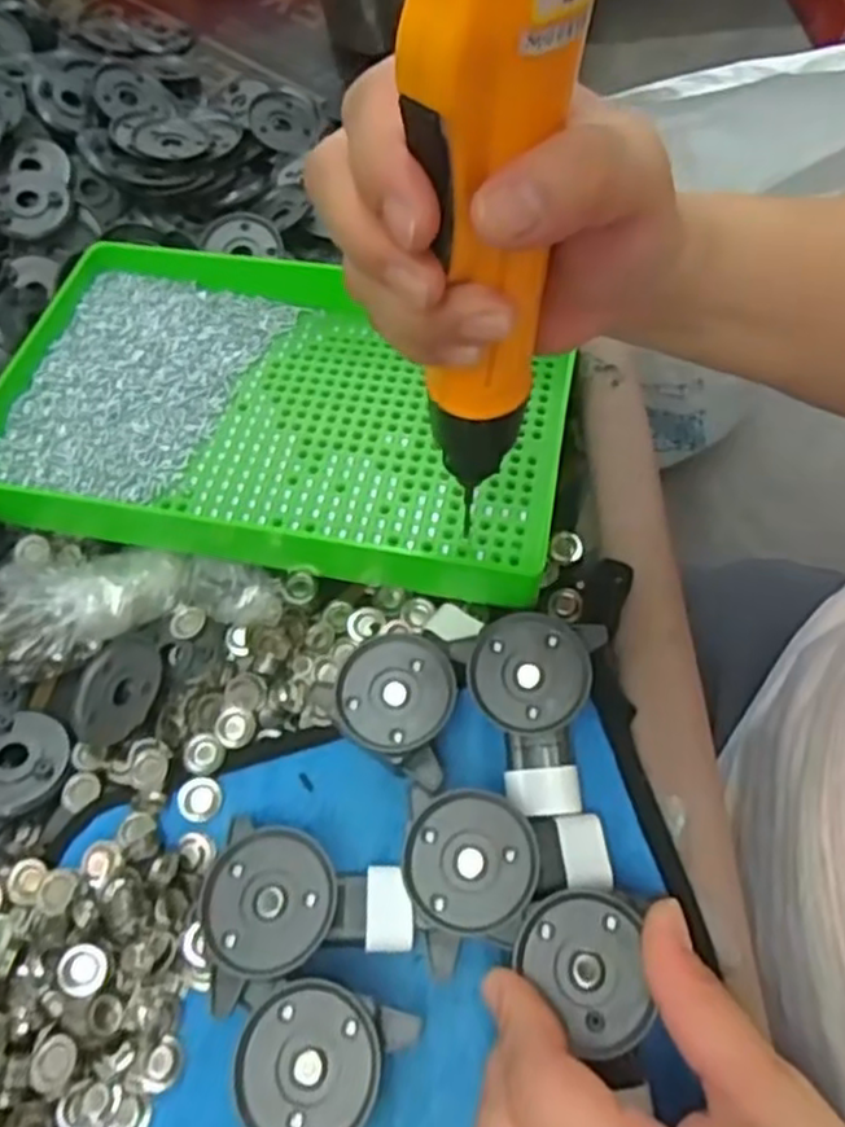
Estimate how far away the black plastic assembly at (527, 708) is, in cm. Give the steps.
Opposite edges: (545, 614), (527, 817)
Real size ~ 7.1 cm
Apparent size = sqrt((545 - 527)**2 + (817 - 614)**2) = 204 px
Focal length ~ 880 px
Depth = focal length * real size / apparent size = 880 * 7.1 / 204 = 30.6 cm
